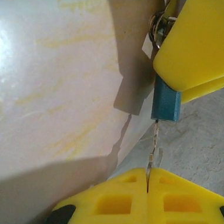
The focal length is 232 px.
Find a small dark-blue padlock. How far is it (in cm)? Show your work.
Location: (165, 104)
Edge pixels: (153, 97), (180, 100)
Size in the image = sqrt((180 - 153)^2 + (100 - 97)^2) = 27 px
True size ≈ 1.0 cm
Distance from the camera = focal length * true size / size in the image = 232 * 1.0 / 27 = 8.6 cm
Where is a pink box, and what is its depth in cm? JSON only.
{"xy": [41, 72], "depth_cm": 4.8}
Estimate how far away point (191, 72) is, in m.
0.077
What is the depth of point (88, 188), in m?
0.074
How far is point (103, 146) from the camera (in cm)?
8.3
